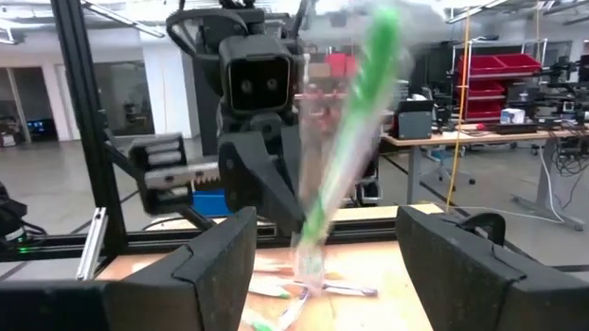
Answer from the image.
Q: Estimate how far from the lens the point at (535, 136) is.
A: Approximately 214.2 cm.
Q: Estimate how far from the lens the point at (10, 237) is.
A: Approximately 63.3 cm.
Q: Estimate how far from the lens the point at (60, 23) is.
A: Approximately 51.3 cm.
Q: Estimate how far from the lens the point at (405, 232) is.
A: Approximately 9.8 cm.
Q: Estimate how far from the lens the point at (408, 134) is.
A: Approximately 213.4 cm.
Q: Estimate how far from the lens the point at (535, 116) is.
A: Approximately 247.6 cm.
